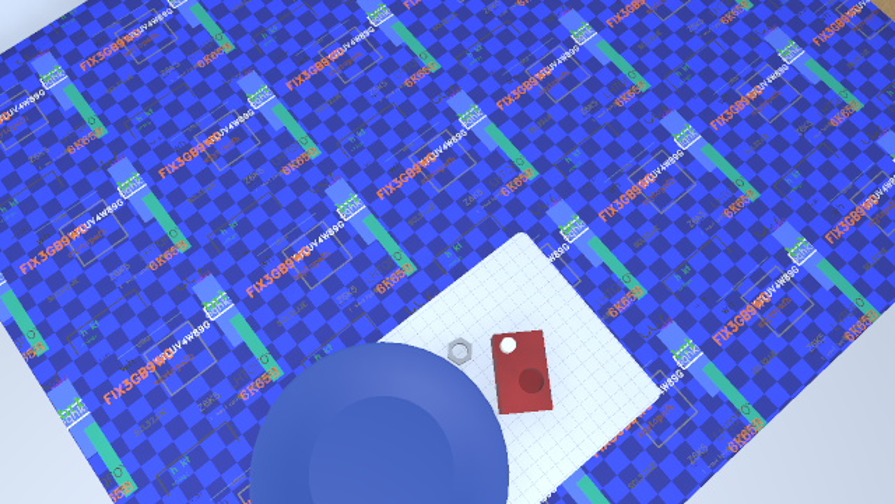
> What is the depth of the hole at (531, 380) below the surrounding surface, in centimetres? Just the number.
2
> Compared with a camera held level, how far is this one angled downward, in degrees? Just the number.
75
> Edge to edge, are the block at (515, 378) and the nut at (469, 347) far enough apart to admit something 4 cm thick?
No.
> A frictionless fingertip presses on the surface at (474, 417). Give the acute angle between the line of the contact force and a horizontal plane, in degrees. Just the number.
67
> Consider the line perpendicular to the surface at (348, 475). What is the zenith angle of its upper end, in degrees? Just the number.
0
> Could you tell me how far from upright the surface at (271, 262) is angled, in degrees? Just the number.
90
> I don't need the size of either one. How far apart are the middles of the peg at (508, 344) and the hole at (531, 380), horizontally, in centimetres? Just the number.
4
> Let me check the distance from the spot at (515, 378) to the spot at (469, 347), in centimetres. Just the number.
6
